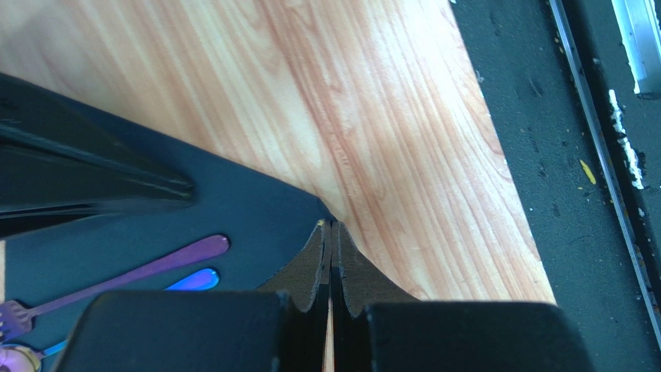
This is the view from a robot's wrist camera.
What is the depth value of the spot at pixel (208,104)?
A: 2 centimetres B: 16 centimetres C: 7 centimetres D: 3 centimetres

B

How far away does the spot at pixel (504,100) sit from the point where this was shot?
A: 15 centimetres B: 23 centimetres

A

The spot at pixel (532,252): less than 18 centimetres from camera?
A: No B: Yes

B

